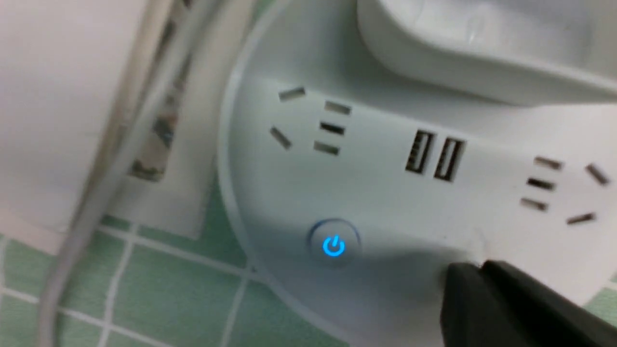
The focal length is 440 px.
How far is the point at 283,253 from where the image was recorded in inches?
5.49

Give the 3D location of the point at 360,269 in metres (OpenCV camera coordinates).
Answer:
(0.013, 0.028, 0.138)

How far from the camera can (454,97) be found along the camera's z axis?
12.8cm

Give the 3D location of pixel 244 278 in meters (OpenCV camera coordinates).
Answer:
(-0.029, 0.038, 0.172)

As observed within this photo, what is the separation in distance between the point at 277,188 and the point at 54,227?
0.226 feet

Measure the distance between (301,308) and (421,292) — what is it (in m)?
0.039

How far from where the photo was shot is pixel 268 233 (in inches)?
5.47

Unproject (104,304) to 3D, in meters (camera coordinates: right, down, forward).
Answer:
(-0.086, 0.050, 0.177)

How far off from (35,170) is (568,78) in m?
0.141

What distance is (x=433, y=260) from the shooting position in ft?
0.445

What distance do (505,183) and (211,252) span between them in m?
0.109

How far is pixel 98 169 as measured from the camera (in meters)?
0.134

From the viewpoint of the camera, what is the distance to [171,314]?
0.578ft

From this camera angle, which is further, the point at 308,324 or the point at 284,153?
the point at 308,324

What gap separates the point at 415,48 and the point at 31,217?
0.403ft

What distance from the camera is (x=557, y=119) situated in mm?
127

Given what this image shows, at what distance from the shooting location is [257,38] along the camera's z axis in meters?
0.130

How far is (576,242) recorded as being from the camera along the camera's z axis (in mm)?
132

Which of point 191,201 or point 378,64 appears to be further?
point 191,201

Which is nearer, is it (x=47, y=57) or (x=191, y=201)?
(x=47, y=57)

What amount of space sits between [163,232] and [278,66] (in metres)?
0.084
